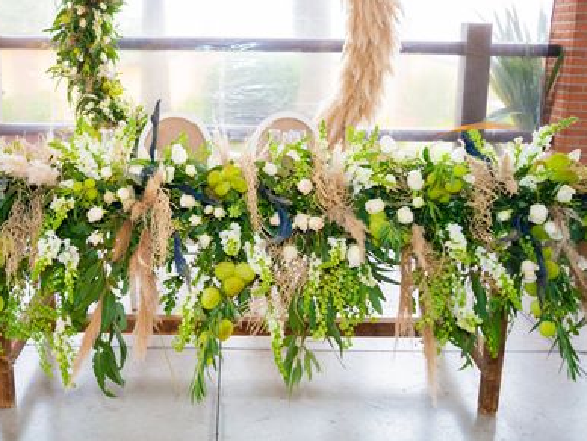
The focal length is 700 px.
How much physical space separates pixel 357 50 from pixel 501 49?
221cm

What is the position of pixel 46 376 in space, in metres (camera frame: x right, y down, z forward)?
(-0.96, 0.61, 2.68)

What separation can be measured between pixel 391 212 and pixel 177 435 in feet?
3.52

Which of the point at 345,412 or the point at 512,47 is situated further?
the point at 512,47

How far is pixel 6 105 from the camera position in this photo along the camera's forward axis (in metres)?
5.55

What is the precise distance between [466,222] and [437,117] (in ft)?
13.5

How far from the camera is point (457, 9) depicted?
18.6ft

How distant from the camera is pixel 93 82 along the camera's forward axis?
3921 millimetres

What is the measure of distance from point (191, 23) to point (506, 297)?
430cm

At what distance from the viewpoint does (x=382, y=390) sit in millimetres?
2741

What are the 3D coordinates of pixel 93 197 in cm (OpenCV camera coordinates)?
(-52, -6, 177)

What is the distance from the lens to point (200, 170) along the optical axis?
1875 millimetres

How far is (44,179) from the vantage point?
1788 millimetres

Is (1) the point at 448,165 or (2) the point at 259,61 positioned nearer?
(1) the point at 448,165

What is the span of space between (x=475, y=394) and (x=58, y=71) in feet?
9.17

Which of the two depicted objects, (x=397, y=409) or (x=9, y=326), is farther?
(x=397, y=409)

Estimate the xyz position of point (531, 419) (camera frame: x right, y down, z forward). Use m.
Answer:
(0.82, 0.68, 2.58)

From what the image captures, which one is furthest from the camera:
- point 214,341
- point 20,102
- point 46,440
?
point 20,102

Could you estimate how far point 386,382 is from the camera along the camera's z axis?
2808 mm

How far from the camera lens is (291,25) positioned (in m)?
5.63

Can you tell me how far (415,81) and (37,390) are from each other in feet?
13.5

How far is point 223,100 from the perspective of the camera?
225 inches

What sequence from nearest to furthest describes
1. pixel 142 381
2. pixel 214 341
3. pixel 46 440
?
pixel 214 341 → pixel 46 440 → pixel 142 381
